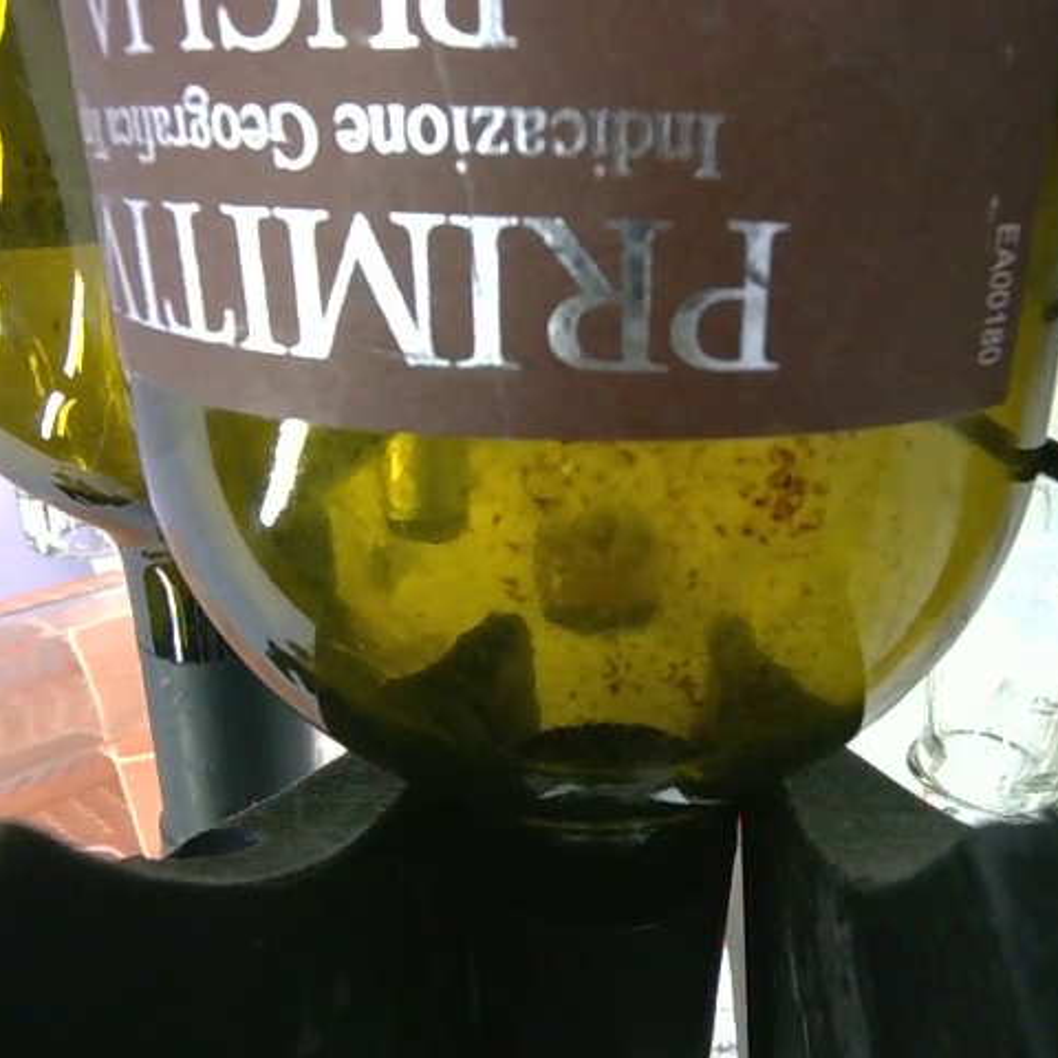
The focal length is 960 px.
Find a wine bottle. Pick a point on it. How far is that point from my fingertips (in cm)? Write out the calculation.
Where the fingertips would meet: pixel (621, 657), depth ≈ 14.9 cm
Wine bottle: pixel (589, 276), depth ≈ 5.3 cm
Ahead = object depth - fingertip depth = 5.3 - 14.9 = -9.6 cm
Right of the fingertips ≈ 0.2 cm
Down from the fingertips ≈ -3.3 cm
Total distance = sqrt(ahead^2 + right^2 + down^2) = sqrt((-9.6)^2 + 0.2^2 + (-3.3)^2) = 10.2 cm
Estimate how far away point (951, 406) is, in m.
0.064
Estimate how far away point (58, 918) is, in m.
0.039
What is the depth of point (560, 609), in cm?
6.5
